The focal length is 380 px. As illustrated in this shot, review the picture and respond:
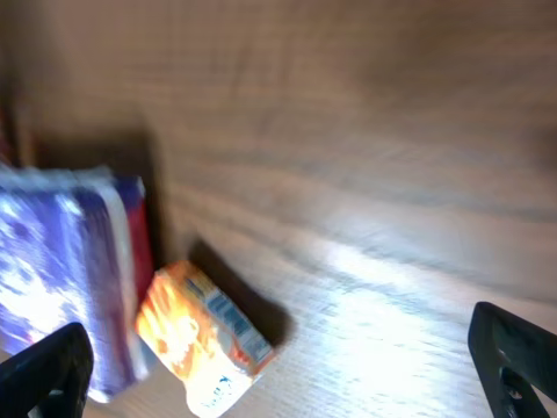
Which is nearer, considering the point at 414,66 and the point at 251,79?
the point at 414,66

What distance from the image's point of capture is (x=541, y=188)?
127mm

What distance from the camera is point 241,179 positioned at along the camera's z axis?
188mm

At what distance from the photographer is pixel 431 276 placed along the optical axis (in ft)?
0.50

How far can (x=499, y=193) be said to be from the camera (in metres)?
0.13

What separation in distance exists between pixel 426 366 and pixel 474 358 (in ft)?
0.25

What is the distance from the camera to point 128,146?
224 millimetres

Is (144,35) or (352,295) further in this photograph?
(144,35)

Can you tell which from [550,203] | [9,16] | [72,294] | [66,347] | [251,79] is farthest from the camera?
[9,16]

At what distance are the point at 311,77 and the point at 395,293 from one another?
0.10 metres

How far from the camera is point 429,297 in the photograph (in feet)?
0.51

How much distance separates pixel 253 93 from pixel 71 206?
107 mm

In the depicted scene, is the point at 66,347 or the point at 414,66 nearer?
the point at 66,347

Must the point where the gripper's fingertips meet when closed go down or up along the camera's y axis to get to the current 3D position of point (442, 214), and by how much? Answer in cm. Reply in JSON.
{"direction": "up", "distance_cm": 3.2}

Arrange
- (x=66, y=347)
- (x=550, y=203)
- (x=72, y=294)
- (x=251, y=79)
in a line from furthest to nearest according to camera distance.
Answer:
(x=72, y=294)
(x=251, y=79)
(x=550, y=203)
(x=66, y=347)

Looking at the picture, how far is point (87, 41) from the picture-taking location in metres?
0.22

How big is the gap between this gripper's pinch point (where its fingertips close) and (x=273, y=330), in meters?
0.11

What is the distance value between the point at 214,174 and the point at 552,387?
0.16 m

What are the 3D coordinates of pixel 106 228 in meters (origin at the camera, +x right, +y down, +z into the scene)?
(-0.092, 0.010, 0.198)

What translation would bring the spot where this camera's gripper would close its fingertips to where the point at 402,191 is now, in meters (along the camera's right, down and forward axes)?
(0.052, -0.042, 0.055)

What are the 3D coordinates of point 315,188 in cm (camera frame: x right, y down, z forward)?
(1.6, -0.9, 16.9)

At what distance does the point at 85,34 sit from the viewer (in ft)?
0.72

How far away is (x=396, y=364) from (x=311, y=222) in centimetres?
7.4

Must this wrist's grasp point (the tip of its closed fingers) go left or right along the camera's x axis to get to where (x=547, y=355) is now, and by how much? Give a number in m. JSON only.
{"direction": "right", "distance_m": 0.051}

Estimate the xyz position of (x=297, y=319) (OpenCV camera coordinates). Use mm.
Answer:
(10, 57, 193)

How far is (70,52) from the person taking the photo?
0.23 metres

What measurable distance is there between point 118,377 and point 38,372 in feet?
0.51
